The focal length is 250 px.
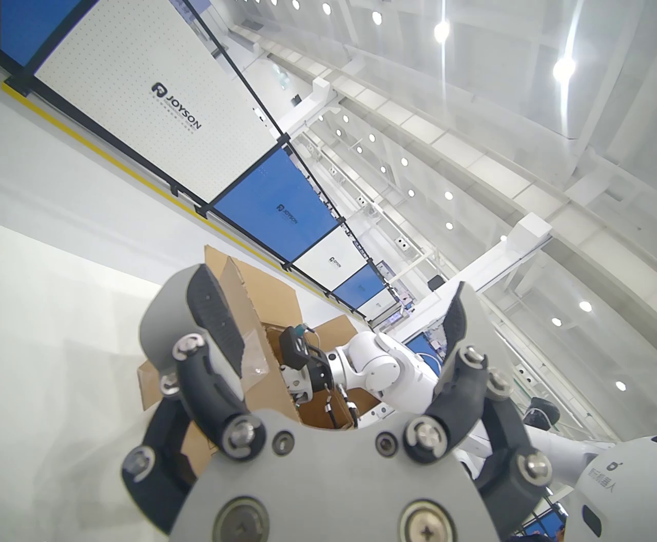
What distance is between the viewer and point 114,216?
4.766 ft

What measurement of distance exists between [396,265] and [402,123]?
367.2 centimetres

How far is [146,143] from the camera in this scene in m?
1.869

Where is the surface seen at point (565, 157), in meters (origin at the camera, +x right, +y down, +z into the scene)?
(4.047, -1.999, 3.997)

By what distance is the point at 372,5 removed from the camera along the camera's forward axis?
16.115ft

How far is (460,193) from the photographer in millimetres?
5773

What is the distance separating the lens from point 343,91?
22.035ft

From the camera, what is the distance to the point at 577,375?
5.317 meters

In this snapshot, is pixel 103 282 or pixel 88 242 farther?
pixel 88 242

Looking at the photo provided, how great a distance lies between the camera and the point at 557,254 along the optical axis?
4583mm

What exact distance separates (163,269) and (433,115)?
6.511 meters

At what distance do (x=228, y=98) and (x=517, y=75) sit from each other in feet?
15.552

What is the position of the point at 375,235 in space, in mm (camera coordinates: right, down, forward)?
(1246, -1065, 7325)

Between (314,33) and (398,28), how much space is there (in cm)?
314.1

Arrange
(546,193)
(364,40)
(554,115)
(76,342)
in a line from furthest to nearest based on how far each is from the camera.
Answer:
(364,40), (546,193), (554,115), (76,342)

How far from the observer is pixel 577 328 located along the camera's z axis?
5.285m

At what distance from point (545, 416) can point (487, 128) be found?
5.382 metres

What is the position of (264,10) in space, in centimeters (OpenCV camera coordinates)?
(-221.6, -821.0, 713.1)

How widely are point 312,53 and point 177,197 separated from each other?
7704 millimetres

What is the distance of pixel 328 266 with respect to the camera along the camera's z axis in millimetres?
4184

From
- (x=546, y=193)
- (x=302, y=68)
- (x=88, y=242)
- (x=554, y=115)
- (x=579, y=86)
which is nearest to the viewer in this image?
(x=88, y=242)

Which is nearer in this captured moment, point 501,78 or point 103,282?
point 103,282

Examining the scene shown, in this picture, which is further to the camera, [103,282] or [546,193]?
[546,193]
